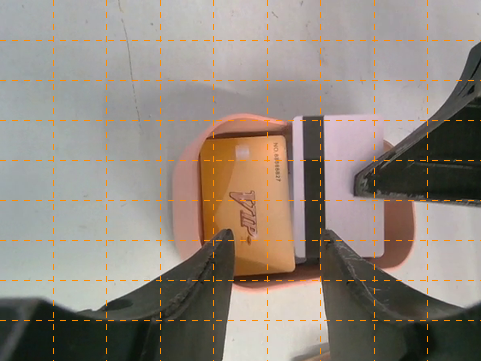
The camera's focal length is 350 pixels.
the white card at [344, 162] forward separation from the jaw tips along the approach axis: 6.7 cm
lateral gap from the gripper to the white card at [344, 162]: 4.0 cm right
